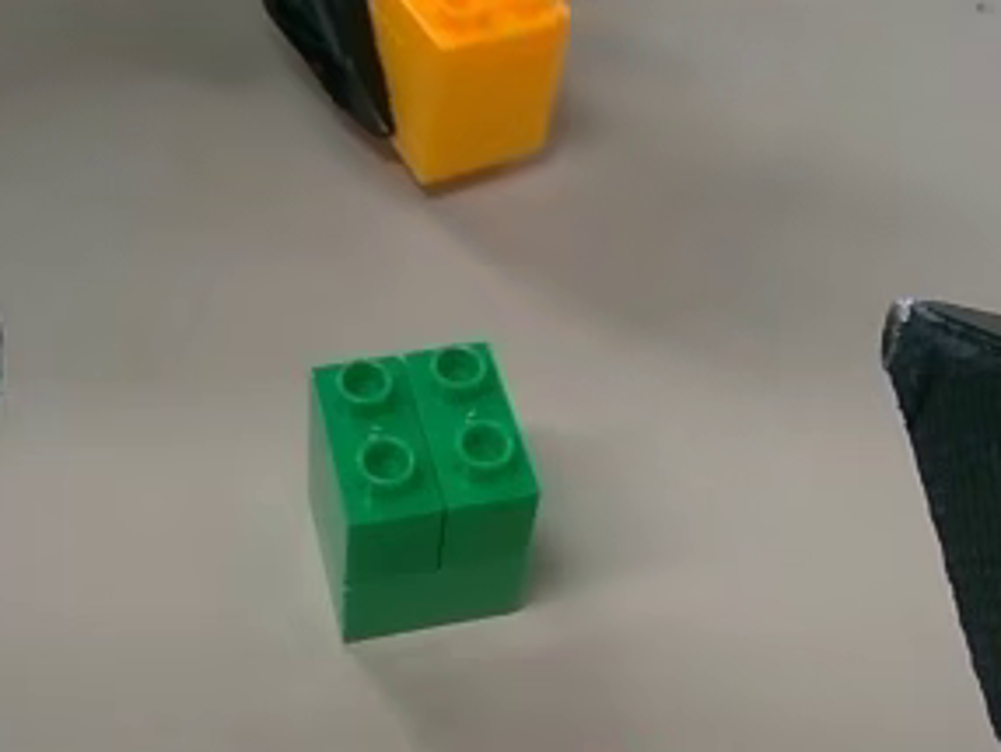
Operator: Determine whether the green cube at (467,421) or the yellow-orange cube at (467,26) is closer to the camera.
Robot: The nearer one is the green cube.
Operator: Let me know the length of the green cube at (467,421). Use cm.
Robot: It's 2.9 cm long.
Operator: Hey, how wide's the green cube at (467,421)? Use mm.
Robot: Probably around 12 mm.
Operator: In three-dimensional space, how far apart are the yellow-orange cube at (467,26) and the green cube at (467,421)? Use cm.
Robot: About 8.2 cm apart.
